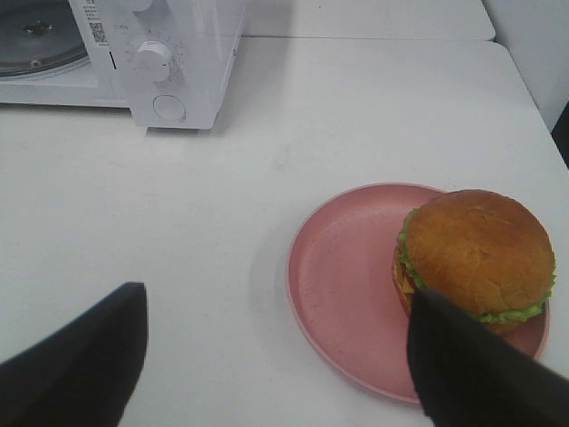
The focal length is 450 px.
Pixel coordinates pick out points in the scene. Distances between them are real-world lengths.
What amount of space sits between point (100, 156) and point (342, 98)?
0.977 feet

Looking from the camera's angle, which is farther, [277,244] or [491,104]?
[491,104]

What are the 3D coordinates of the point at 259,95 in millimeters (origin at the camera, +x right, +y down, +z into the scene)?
(-32, -152, 584)

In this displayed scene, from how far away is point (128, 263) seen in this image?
41.7cm

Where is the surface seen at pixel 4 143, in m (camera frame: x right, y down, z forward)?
(-0.328, -0.082, 0.535)

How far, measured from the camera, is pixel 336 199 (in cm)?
42.1

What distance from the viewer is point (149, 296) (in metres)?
0.393

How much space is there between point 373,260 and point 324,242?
0.046 m

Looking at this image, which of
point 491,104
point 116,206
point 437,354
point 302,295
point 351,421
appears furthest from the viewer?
point 491,104

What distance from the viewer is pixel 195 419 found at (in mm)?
327

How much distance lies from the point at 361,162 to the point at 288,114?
0.120 m

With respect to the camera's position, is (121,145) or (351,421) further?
(121,145)

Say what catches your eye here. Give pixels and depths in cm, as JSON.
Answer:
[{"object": "pink plate", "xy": [346, 280], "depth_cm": 38.7}, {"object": "burger", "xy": [474, 256], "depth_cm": 29.2}, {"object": "microwave", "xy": [165, 51], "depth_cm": 44.7}]

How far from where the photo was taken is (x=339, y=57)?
63.6 cm

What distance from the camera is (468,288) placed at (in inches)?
11.53

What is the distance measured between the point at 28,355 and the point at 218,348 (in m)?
0.291

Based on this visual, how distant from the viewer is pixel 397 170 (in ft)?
1.595

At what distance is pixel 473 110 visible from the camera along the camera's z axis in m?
0.548
